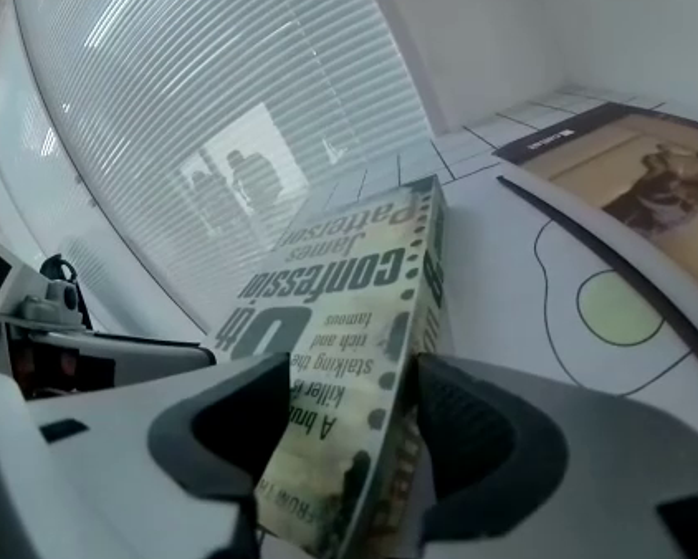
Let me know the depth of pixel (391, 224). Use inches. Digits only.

5.8

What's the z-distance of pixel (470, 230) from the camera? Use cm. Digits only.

18.4

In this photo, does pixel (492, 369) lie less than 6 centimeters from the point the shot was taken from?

no

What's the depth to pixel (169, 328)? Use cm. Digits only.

108.1

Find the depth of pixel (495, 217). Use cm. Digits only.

18.0

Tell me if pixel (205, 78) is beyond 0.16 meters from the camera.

yes

